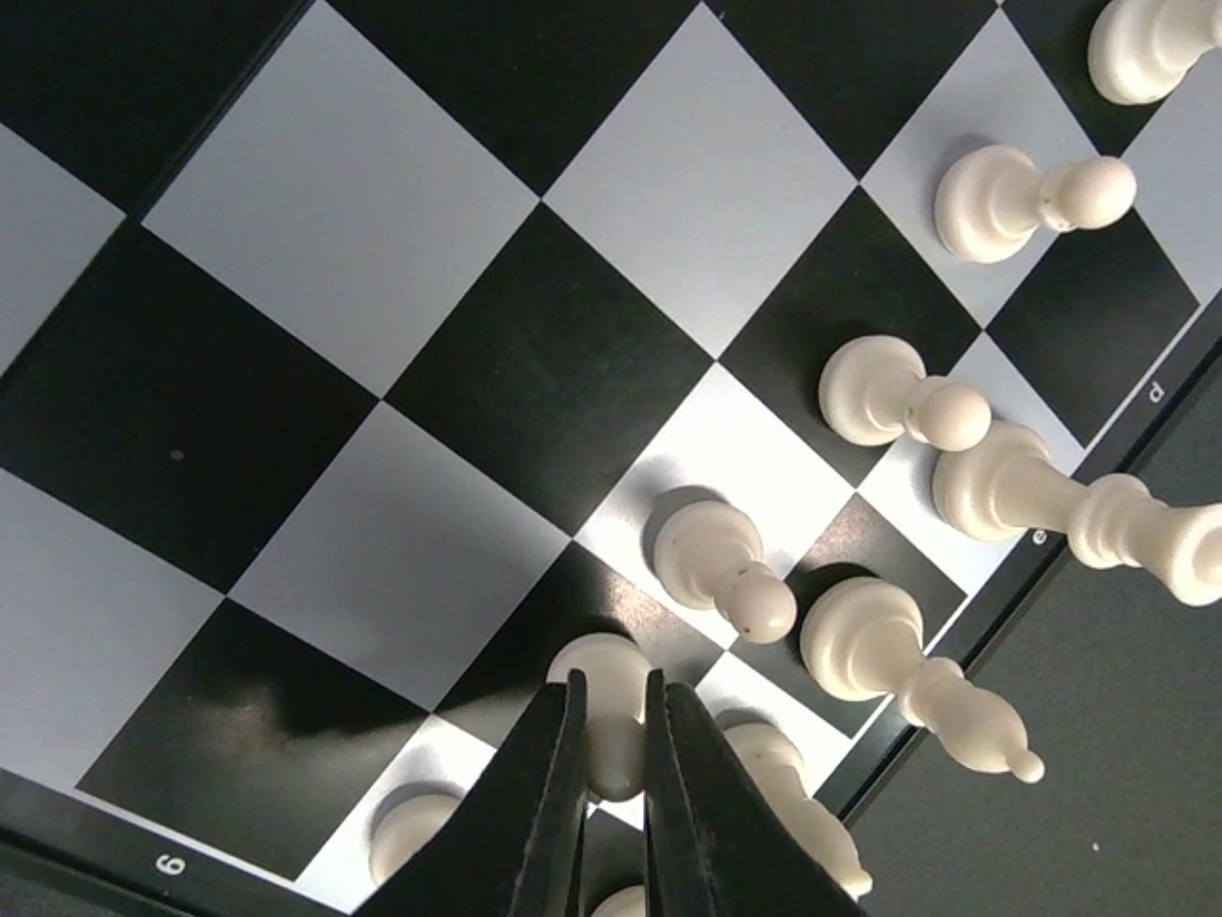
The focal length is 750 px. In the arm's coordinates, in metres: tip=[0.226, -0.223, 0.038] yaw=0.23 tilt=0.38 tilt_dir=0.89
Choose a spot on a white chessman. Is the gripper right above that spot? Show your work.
White chessman: at (863, 631)
Where the gripper would land: (619, 722)
Gap right in the picture ≈ 0.039 m
Gap up in the picture ≈ 0.005 m
Picture right, in the arm's axes = (cos(yaw), sin(yaw)) = (cos(0.23), sin(0.23)) = (0.974, 0.228)
Picture up, in the arm's axes = (-sin(yaw), cos(yaw)) = (-0.228, 0.974)
Move = gap right × picture right + gap up × picture up = 0.039 × (0.974, 0.228) + 0.005 × (-0.228, 0.974) = (0.037, 0.014) m
Goal = tip + move = (0.226, -0.223) + (0.037, 0.014) = (0.263, -0.209) m
Distance to move = √(0.037² + 0.014²) = 0.040 m
Lined up (within 0.02 m)? 0.040 ≥ 0.02, so no
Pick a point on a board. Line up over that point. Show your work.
Board: at (396, 300)
Where the gripper would land: (619, 722)
Gap right in the picture ≈ -0.025 m
Gap up in the picture ≈ 0.053 m
Picture right, in the arm's axes = (cos(yaw), sin(yaw)) = (cos(0.23), sin(0.23)) = (0.974, 0.228)
Picture up, in the arm's axes = (-sin(yaw), cos(yaw)) = (-0.228, 0.974)
Move = gap right × picture right + gap up × picture up = -0.025 × (0.974, 0.228) + 0.053 × (-0.228, 0.974) = (-0.036, 0.046) m
Goal = tip + move = (0.226, -0.223) + (-0.036, 0.046) = (0.190, -0.177) m
Distance to move = √((-0.036)² + 0.046²) = 0.058 m
Already lined up (within 0.02 m)? 0.058 ≥ 0.02, so no
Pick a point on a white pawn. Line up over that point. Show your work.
White pawn: at (995, 199)
Where the gripper would land: (619, 722)
Gap right in the picture ≈ 0.055 m
Gap up in the picture ≈ 0.066 m
Picture right, in the arm's axes = (cos(yaw), sin(yaw)) = (cos(0.23), sin(0.23)) = (0.974, 0.228)
Picture up, in the arm's axes = (-sin(yaw), cos(yaw)) = (-0.228, 0.974)
Move = gap right × picture right + gap up × picture up = 0.055 × (0.974, 0.228) + 0.066 × (-0.228, 0.974) = (0.039, 0.077) m
Goal = tip + move = (0.226, -0.223) + (0.039, 0.077) = (0.265, -0.146) m
Distance to move = √(0.039² + 0.077²) = 0.086 m
Already lined up (within 0.02 m)? 0.086 ≥ 0.02, so no
